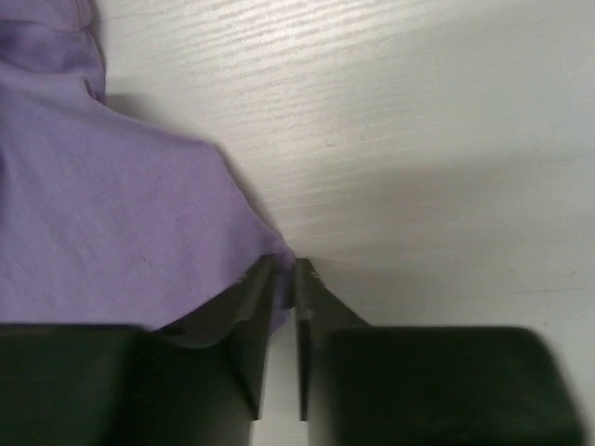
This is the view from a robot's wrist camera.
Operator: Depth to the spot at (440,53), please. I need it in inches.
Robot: 4.7 inches
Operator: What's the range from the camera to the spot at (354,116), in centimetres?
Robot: 13.0 centimetres
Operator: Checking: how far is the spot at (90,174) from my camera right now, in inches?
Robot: 5.9 inches
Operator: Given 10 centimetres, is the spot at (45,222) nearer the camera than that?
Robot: no
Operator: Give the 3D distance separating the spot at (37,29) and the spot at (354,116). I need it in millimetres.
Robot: 120 millimetres
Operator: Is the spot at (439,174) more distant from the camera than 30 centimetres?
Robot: no
